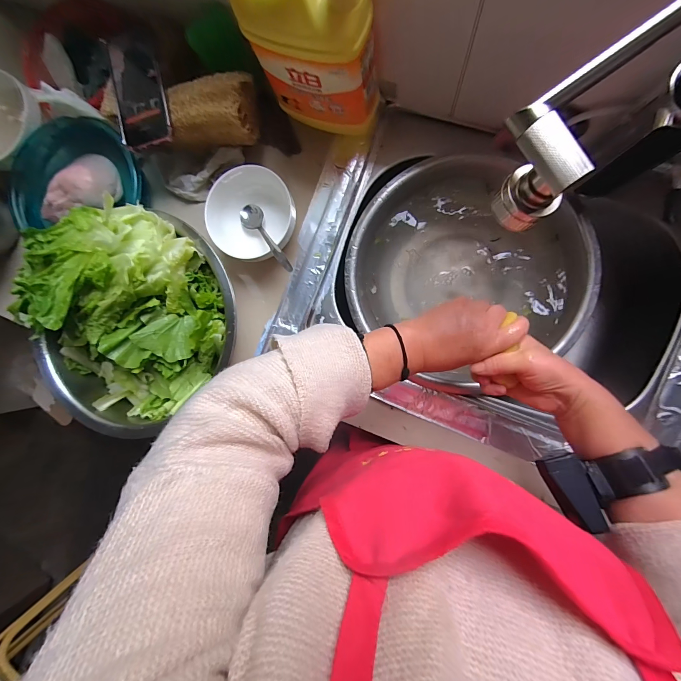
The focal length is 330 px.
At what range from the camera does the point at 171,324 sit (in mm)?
460

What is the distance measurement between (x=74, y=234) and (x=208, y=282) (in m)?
0.174

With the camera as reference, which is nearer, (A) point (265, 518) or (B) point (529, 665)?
(B) point (529, 665)

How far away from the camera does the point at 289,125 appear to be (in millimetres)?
522

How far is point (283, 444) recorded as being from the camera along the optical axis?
26.5 centimetres

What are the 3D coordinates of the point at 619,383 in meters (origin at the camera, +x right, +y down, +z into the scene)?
(0.466, 0.072, 0.550)

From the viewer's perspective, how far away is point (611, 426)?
1.019 ft

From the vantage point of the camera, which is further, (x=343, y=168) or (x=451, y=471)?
(x=343, y=168)

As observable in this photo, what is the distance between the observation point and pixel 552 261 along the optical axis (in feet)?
1.650

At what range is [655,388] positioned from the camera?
0.453m

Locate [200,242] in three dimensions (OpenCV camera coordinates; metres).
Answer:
(-0.188, -0.131, 0.441)

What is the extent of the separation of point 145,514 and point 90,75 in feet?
2.262

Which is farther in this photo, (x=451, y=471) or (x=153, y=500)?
(x=451, y=471)

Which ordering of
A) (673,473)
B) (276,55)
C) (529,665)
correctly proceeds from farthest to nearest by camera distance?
(276,55)
(673,473)
(529,665)

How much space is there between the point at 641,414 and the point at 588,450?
0.232 meters

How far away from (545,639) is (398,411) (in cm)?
33.6

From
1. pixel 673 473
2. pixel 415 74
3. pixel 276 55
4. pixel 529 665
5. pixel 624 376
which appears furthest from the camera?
pixel 624 376

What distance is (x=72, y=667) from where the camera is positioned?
13.4 cm

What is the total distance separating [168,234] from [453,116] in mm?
439

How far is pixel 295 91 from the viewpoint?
1.420ft

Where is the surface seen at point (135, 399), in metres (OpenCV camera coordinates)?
(-0.315, 0.090, 0.504)

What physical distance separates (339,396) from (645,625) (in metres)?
0.231

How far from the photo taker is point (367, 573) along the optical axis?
0.180 metres
